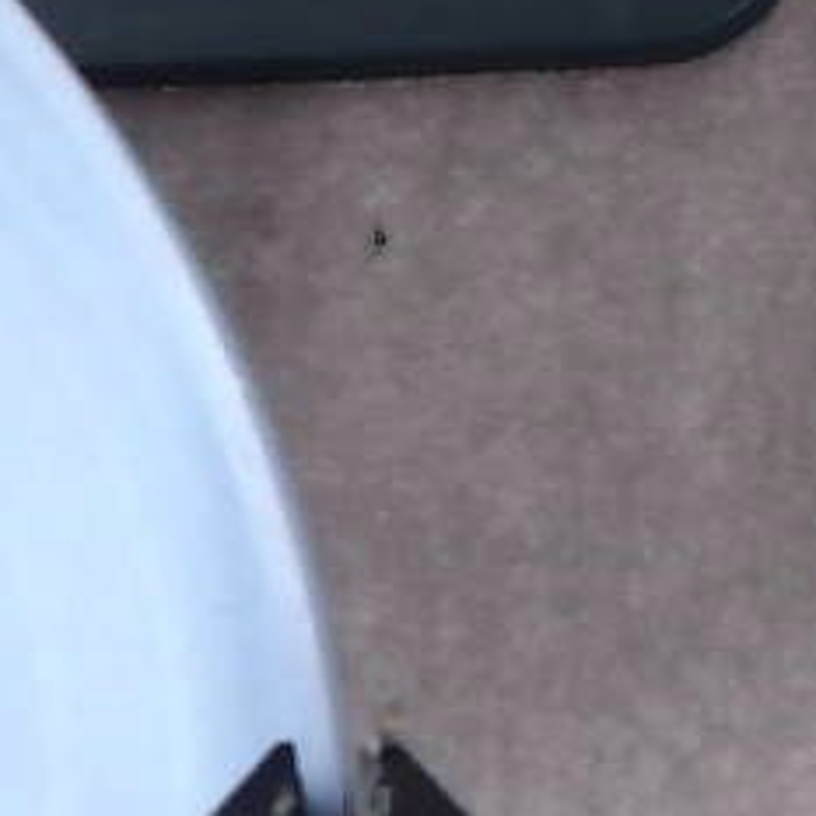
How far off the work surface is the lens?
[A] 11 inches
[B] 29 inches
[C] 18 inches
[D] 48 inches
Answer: A
